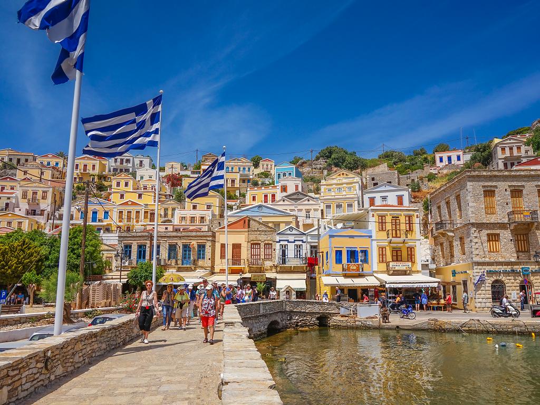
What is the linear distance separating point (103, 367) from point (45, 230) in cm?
6646

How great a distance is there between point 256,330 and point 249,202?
52.8 metres

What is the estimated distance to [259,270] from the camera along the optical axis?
43.3 m

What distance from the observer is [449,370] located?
18.7 meters

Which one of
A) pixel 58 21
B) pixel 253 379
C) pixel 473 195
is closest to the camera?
pixel 253 379

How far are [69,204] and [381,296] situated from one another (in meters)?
30.7

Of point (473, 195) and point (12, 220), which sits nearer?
point (473, 195)

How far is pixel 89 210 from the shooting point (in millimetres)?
67250

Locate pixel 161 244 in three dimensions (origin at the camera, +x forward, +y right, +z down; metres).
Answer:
(45.53, -12.02, 4.69)

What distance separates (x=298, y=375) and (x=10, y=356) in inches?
533

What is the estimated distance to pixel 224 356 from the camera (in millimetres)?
7637

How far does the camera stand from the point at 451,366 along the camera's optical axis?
19312mm

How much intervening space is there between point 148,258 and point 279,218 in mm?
16824

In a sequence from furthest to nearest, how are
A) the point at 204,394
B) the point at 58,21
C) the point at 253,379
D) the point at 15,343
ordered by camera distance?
the point at 15,343, the point at 58,21, the point at 204,394, the point at 253,379

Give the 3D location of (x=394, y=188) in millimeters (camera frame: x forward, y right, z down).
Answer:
(57312, 17253, -1941)

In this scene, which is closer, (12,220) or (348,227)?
(348,227)

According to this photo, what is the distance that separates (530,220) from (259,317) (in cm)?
2387

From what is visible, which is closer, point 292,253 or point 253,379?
point 253,379

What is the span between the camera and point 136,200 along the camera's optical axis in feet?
260

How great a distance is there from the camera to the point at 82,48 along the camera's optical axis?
10.7 m

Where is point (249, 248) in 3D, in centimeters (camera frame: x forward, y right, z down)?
(4453, -225, 498)

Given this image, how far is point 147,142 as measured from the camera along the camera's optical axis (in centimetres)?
1759

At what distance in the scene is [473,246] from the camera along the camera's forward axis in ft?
113
